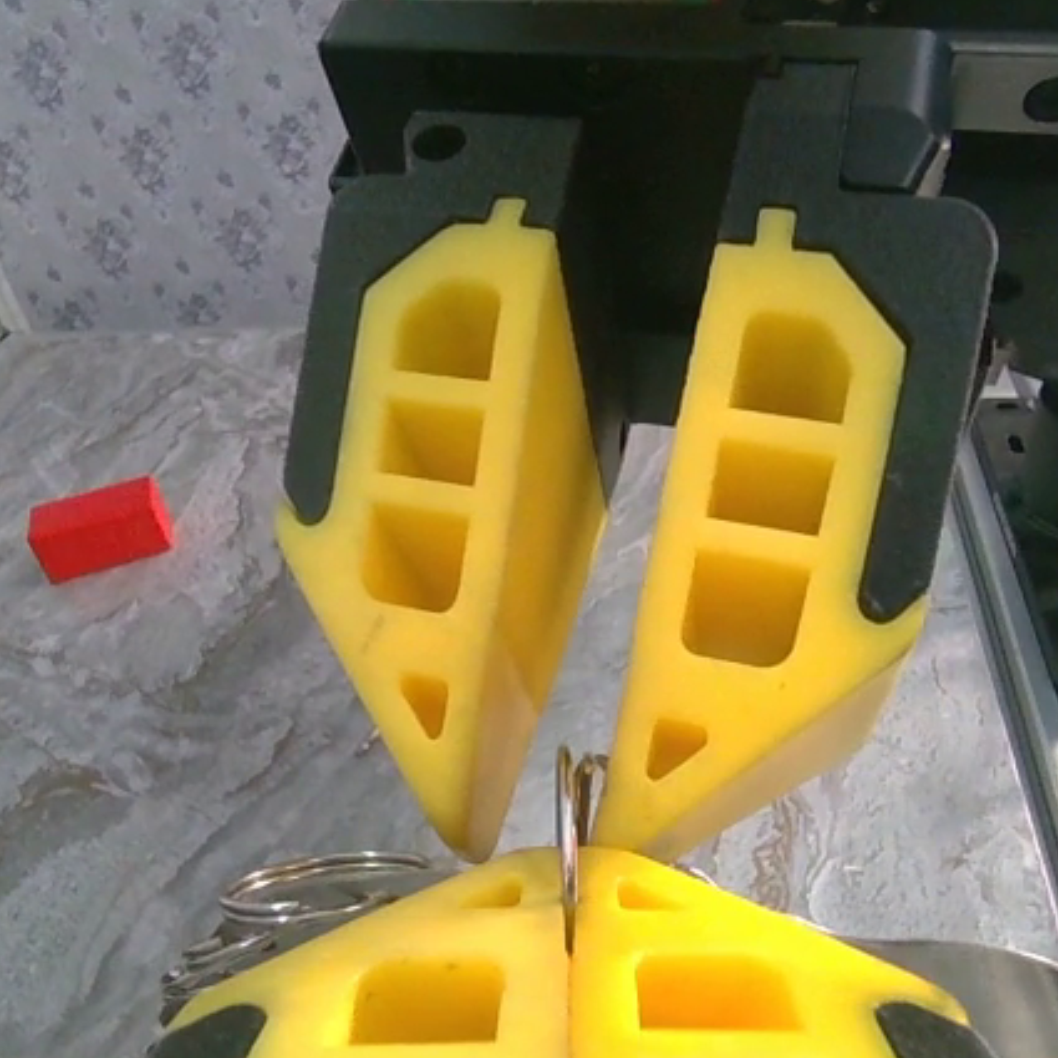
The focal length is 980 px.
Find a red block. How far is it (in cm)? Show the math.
Location: (108, 526)
Edge pixels: (33, 548), (165, 511)
Span in pixels = √((165 - 33)² + (548 - 511)²) = 137 px
Physical span ≈ 6.3 cm
Depth = focal length × physical span / span in pixels = 980 × 6.3 / 137 = 45.1 cm
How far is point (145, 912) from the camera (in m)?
0.328
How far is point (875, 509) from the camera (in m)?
0.089
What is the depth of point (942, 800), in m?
0.329
